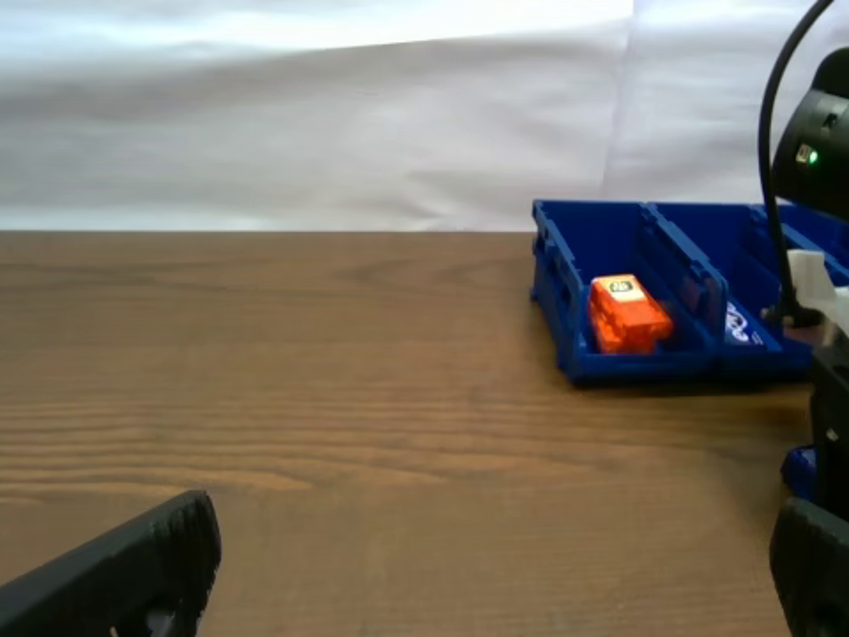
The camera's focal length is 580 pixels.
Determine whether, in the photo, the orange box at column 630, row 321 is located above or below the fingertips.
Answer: The orange box at column 630, row 321 appears above the fingertips in the photo.
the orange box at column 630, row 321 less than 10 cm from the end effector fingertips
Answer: No.
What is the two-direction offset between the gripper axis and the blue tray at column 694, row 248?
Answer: To line the gripper up with the blue tray at column 694, row 248 in its own frame, it should move 13.0 cm to the right and 6.3 cm down.
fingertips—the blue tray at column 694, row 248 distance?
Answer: Around 35.8 cm to the blue tray at column 694, row 248.
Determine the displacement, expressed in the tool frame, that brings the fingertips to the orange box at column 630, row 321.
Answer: It's 8.3 cm to the right, 10.4 cm down and 28.9 cm forward in the gripper's frame.
